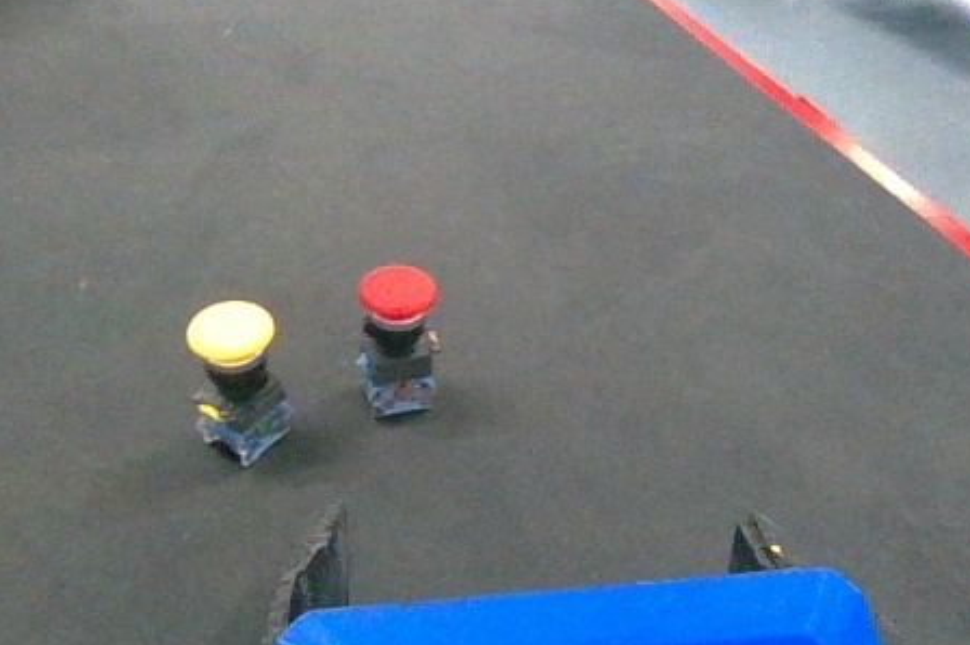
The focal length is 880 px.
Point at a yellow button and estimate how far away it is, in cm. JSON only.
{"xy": [232, 334], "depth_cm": 40.3}
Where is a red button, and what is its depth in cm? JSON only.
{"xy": [395, 293], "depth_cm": 43.2}
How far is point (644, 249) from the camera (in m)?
0.627
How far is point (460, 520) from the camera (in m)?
0.425
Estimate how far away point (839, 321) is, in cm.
57.3
